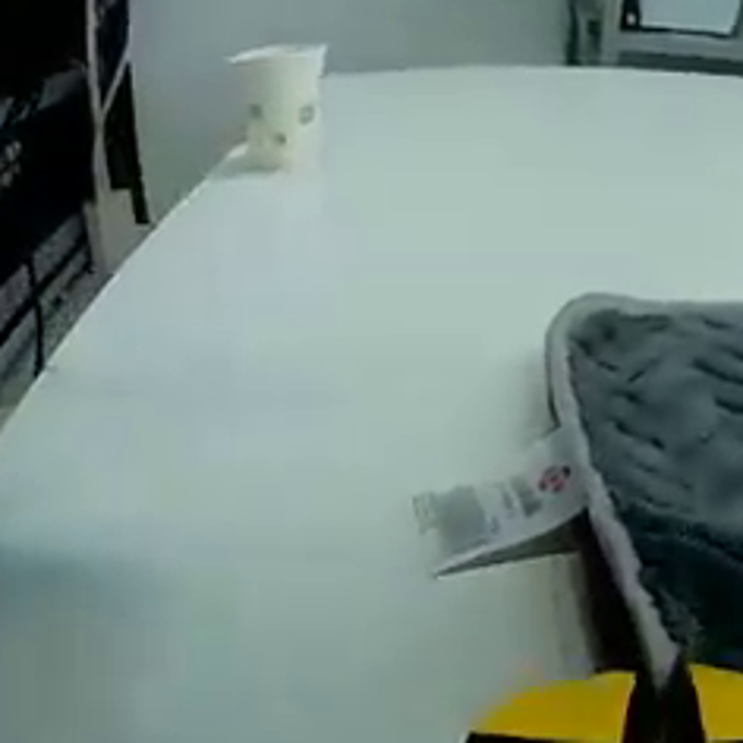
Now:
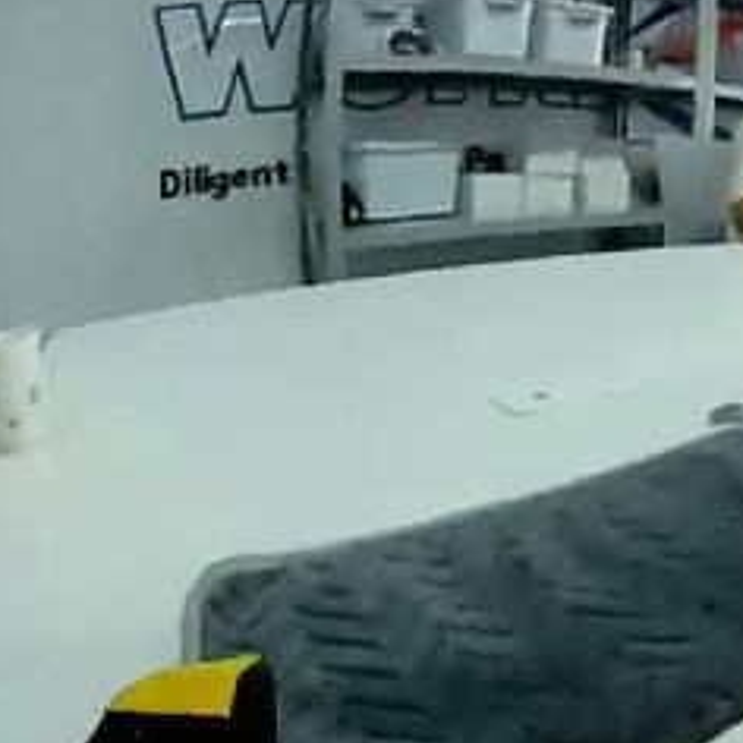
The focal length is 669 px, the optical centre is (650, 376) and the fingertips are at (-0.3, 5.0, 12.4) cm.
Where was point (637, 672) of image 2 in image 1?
out of view
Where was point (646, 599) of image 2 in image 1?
out of view
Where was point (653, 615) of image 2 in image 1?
out of view
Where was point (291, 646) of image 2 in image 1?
[699, 410]
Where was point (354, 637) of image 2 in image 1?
out of view
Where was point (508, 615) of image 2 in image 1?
out of view
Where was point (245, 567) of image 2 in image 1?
[618, 308]
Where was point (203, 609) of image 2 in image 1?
[569, 347]
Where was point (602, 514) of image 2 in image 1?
out of view
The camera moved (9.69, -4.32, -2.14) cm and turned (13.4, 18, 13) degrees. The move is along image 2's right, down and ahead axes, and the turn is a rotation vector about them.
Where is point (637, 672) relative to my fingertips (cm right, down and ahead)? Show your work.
Same point in image 1: out of view, so can't triangulate
Estimated depth ≈ 22.1 cm
Right of the camera ≈ -0.5 cm
Down from the camera ≈ 10.5 cm
From the fingertips = (right, down, depth) - fingertips = (-0.5, 10.5, 22.1) - (-0.3, 5.0, 12.4) = (-0.2, 5.5, 9.7) cm
If I closed now, would that point be between the fingertips? no
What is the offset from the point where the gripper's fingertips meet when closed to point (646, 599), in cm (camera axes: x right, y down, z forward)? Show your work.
Same point in image 1: out of view, so can't triangulate
Estimated depth ≈ 26.3 cm
Right of the camera ≈ -0.2 cm
Down from the camera ≈ 9.1 cm
From the fingertips = (right, down, depth) - fingertips = (-0.2, 9.1, 26.3) - (-0.3, 5.0, 12.4) = (0.1, 4.1, 13.9) cm
If I closed now, would that point be between the fingertips? no
